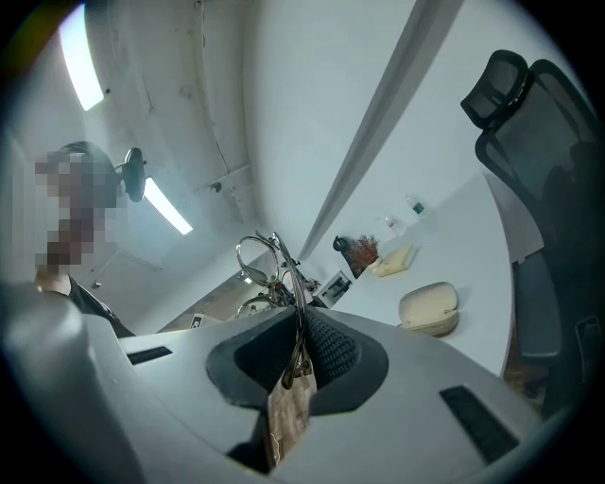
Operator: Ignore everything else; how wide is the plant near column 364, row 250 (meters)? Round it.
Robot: 0.20 meters
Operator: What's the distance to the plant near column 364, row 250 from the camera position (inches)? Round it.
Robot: 32 inches
